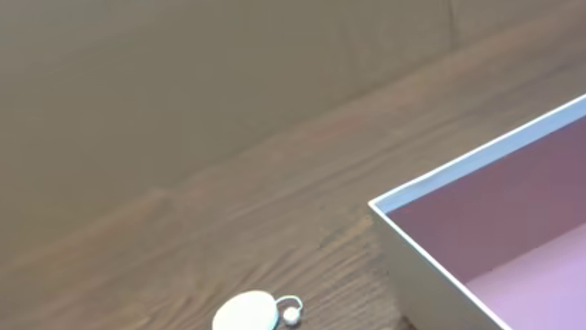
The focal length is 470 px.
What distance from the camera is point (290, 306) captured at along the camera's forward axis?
1.132 ft

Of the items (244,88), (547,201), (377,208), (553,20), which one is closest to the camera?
(377,208)

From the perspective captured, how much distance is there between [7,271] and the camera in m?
0.541

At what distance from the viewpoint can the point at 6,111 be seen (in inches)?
20.05

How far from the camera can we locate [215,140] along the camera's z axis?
60.1 cm

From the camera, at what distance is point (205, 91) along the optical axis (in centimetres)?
57.3

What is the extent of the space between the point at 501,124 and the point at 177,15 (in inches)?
14.07

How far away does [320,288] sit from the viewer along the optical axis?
1.155 ft

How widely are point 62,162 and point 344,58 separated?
1.242 feet

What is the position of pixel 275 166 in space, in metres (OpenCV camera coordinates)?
(-0.022, 0.002, 0.542)

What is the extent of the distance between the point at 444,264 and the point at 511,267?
49mm

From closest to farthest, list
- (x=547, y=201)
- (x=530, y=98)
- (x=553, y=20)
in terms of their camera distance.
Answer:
1. (x=547, y=201)
2. (x=530, y=98)
3. (x=553, y=20)

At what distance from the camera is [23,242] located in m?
0.573

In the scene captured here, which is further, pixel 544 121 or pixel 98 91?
pixel 98 91

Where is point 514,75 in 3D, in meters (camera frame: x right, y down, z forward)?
(0.234, -0.095, 0.539)

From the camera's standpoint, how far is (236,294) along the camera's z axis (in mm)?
374

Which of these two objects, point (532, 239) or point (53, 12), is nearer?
point (532, 239)

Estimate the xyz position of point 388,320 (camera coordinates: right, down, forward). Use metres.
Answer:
(0.060, 0.101, 0.308)

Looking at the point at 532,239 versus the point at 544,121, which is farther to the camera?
the point at 532,239

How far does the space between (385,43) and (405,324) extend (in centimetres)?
41.2

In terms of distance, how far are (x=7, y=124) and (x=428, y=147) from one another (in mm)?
468

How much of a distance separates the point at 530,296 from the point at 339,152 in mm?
264

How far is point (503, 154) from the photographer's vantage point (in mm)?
282
